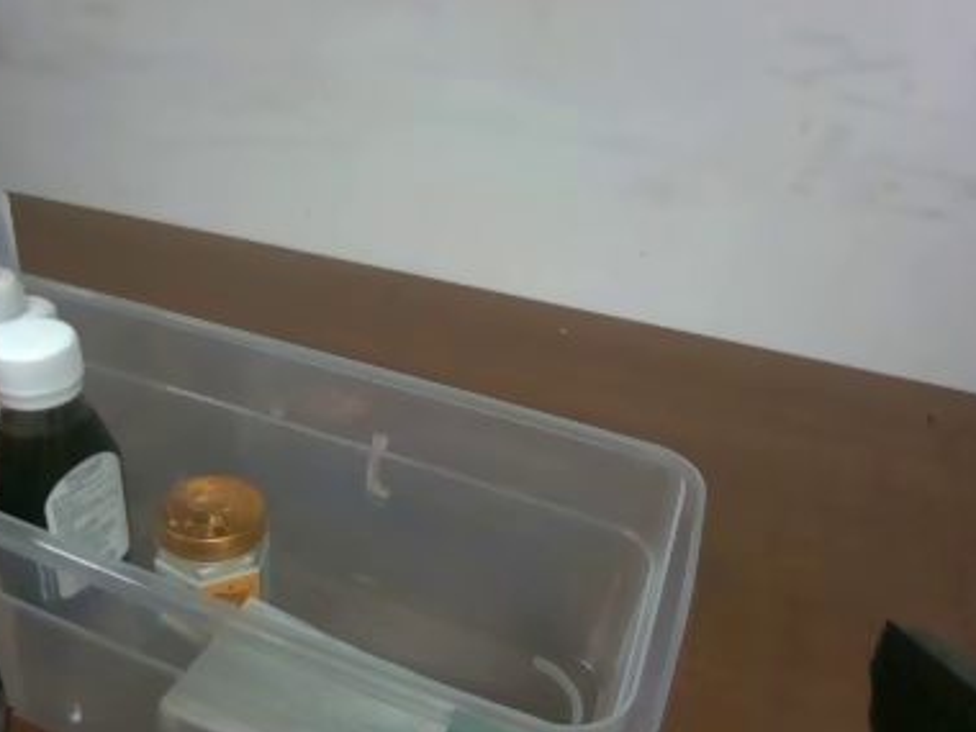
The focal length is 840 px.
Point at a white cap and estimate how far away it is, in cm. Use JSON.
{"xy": [34, 353], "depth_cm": 28.0}
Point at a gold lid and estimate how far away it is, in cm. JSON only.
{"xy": [211, 530], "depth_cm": 30.5}
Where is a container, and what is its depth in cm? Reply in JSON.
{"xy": [484, 540], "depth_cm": 30.9}
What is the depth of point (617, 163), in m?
0.58
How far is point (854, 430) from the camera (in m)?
0.51
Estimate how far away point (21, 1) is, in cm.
68.7
